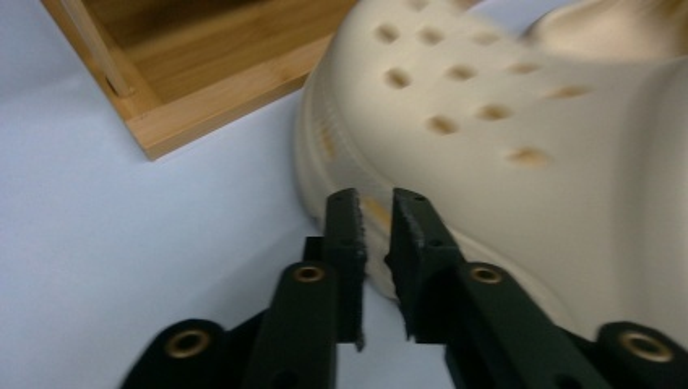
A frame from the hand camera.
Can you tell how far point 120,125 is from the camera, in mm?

174 millimeters.

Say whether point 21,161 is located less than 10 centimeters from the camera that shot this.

No.

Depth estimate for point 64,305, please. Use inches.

5.2 inches.

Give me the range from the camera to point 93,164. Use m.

0.162 meters.

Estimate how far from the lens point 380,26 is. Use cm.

12.2 centimeters.

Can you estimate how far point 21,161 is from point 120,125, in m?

0.043 meters.

